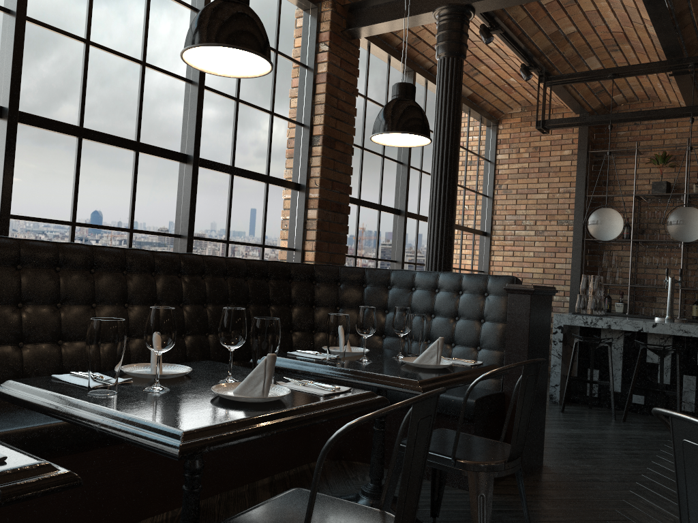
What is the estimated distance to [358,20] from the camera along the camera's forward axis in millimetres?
5240

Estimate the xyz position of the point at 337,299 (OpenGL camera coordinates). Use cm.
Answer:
(-8, -27, -425)

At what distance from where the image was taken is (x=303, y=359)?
264cm

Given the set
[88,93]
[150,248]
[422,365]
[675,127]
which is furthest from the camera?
[675,127]

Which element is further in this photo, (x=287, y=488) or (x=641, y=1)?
(x=641, y=1)

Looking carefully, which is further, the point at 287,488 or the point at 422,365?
the point at 287,488

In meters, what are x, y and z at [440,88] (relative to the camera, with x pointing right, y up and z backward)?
(0.71, 1.33, -4.65)

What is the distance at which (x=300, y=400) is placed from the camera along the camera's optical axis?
1762 millimetres

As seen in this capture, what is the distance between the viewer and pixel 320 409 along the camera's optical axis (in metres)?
1.73

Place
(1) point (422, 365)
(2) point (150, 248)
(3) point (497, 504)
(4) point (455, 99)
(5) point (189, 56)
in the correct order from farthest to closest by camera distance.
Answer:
1. (4) point (455, 99)
2. (2) point (150, 248)
3. (3) point (497, 504)
4. (1) point (422, 365)
5. (5) point (189, 56)

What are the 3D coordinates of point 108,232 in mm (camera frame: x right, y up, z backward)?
(-1478, 178, -3717)

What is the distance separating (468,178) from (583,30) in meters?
2.53

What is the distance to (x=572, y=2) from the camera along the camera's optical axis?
17.6 feet

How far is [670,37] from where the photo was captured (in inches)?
215

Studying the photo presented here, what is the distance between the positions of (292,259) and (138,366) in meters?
3.09

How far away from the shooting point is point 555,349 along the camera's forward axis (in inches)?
239

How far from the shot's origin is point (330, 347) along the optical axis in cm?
258

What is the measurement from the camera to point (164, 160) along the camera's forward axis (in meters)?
4.04

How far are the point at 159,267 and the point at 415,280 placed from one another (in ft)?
5.68

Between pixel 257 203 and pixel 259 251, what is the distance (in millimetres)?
379

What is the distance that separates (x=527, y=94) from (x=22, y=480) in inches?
313

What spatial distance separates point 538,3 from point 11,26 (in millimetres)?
4186

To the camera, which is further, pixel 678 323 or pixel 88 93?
pixel 678 323
